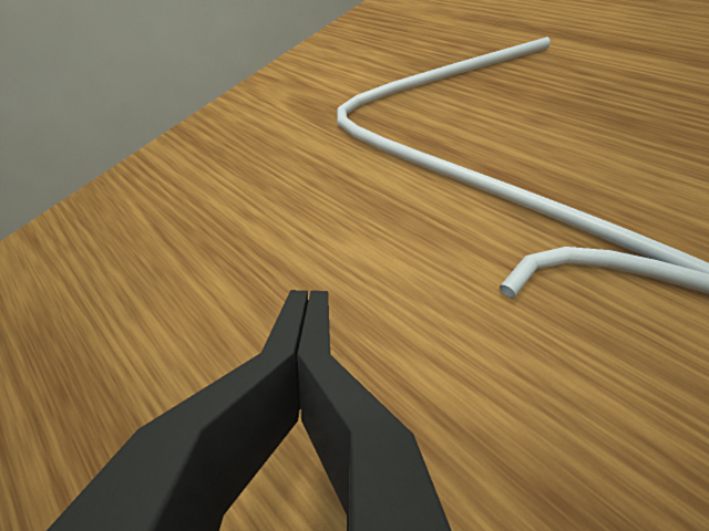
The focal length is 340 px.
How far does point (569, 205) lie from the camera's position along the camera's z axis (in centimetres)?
15.7

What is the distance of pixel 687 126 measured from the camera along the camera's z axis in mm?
171

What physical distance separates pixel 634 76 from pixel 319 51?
22.0cm

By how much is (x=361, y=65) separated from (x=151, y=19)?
37.5cm

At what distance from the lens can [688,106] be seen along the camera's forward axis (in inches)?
7.01

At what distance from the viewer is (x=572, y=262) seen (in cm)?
13.8

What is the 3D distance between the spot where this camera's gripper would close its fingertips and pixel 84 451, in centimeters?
11.7

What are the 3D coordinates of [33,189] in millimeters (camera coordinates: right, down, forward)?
(-425, -101, 446)

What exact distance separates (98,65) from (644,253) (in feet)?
1.930

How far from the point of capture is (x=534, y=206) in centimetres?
15.5

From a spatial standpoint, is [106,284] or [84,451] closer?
[84,451]

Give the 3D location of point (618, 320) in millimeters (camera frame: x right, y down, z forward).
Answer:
(99, 21, 126)

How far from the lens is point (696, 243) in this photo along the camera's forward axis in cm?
13.7

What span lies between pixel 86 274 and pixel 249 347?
0.113 metres

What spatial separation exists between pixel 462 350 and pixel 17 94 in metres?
0.556

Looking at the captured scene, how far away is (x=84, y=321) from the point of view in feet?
0.550

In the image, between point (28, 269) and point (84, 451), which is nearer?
point (84, 451)

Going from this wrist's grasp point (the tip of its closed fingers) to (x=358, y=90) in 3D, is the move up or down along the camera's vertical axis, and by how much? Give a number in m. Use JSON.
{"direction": "up", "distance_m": 0.140}

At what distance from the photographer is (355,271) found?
0.157m

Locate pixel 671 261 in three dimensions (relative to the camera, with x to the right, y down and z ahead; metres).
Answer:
(0.122, -0.001, 0.130)

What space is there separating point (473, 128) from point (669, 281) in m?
0.121

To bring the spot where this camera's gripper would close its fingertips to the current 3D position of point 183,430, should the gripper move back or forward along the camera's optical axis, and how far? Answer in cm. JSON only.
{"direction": "back", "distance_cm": 4.4}

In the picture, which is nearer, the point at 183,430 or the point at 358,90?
the point at 183,430

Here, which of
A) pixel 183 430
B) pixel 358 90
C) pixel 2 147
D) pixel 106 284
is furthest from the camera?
pixel 2 147

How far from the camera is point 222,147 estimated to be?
22.8 cm

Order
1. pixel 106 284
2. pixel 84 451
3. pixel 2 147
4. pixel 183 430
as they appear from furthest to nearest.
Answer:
pixel 2 147
pixel 106 284
pixel 84 451
pixel 183 430

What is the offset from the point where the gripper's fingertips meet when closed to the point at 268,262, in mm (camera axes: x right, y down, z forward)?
(-31, -17, 74)
